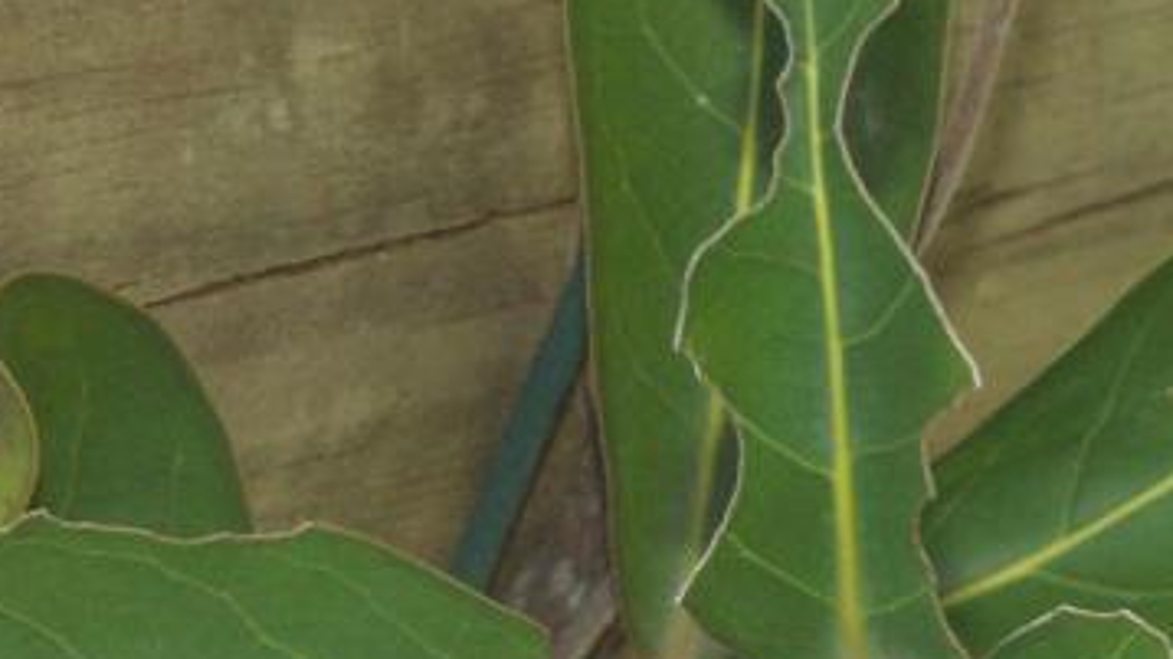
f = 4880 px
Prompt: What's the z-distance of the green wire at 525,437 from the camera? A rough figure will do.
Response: 0.38 meters.

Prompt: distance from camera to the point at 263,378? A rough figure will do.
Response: 0.37 meters.

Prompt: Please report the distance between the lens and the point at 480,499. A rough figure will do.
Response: 0.38 meters.

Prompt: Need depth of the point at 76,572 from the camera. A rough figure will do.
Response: 0.33 meters.

